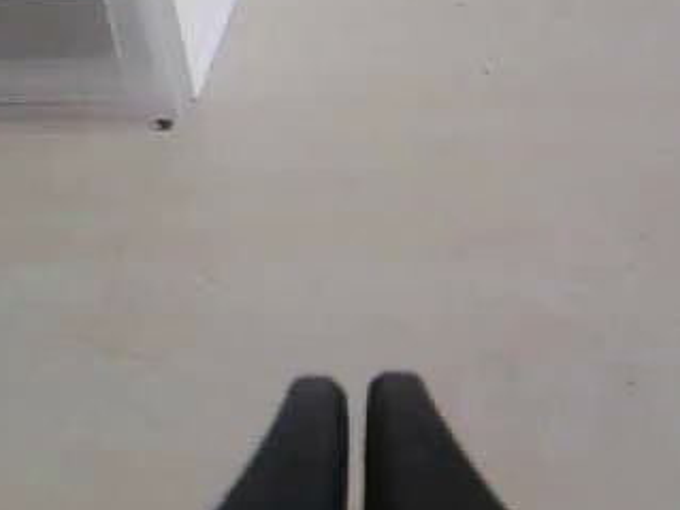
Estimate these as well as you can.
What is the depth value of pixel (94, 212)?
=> roughly 45.0 cm
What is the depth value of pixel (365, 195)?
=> roughly 44.1 cm
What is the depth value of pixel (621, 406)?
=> roughly 34.3 cm
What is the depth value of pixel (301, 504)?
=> roughly 8.8 cm
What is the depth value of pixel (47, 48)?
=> roughly 48.0 cm
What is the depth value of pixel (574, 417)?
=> roughly 34.1 cm
